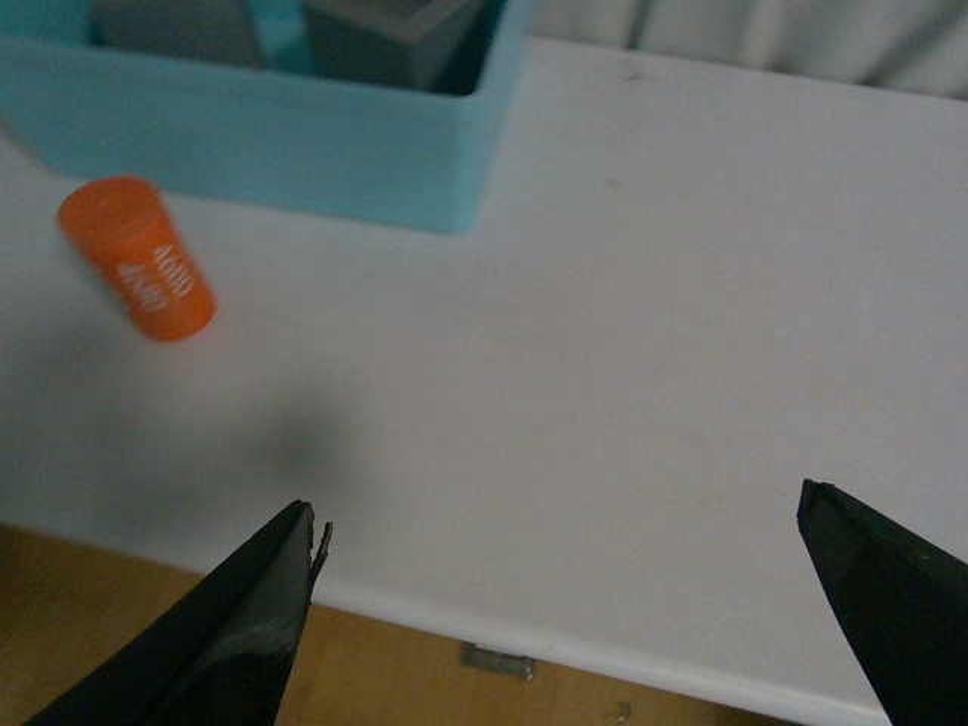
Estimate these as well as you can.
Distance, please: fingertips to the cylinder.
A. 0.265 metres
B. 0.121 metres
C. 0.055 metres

A

